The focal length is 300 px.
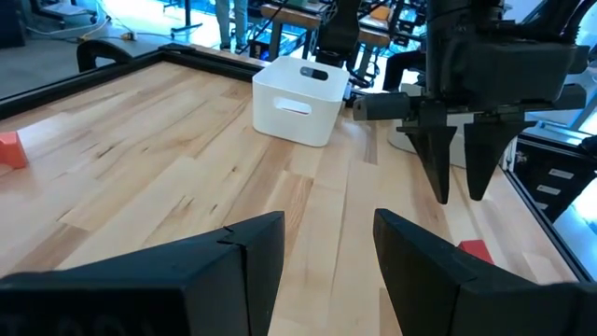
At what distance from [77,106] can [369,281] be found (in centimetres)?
47.3

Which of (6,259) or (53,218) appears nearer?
(6,259)

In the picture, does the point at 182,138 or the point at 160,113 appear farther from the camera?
the point at 160,113

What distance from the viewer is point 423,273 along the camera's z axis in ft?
0.23

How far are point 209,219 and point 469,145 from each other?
0.871 feet

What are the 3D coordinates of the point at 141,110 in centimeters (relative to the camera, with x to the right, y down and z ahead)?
(-25.2, -9.5, 47.3)

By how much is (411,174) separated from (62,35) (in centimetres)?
391.5

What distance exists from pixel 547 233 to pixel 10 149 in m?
0.66

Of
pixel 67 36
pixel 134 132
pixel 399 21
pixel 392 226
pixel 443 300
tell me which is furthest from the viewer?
pixel 67 36

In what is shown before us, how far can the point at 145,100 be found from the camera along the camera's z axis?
50.4 cm

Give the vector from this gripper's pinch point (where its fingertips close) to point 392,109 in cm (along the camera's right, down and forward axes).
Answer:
(6.1, -6.7, 12.8)

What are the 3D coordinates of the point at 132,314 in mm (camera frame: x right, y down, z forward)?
(-20, 17, 36)

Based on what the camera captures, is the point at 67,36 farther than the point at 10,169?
Yes

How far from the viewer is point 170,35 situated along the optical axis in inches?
138.70

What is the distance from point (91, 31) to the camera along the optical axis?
3269mm

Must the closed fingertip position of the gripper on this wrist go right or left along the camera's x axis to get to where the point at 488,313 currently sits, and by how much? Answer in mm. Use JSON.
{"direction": "right", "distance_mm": 21}

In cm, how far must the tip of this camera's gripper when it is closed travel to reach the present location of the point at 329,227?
23.8

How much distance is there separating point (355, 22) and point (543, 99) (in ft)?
1.40

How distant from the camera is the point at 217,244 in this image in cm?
6.7

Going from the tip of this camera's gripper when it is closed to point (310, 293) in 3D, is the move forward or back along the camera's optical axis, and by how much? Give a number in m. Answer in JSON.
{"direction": "forward", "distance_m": 0.161}

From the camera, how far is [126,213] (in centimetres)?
30.1

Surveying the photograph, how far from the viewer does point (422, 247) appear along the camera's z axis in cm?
7.3

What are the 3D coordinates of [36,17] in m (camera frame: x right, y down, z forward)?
(-2.807, -1.628, 3.176)

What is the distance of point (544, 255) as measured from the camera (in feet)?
1.22

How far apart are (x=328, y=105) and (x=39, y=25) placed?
4.07 meters

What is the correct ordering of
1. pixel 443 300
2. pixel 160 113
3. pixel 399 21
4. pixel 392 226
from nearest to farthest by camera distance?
pixel 443 300 < pixel 392 226 < pixel 160 113 < pixel 399 21

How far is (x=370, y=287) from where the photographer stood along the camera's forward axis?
11.26 inches
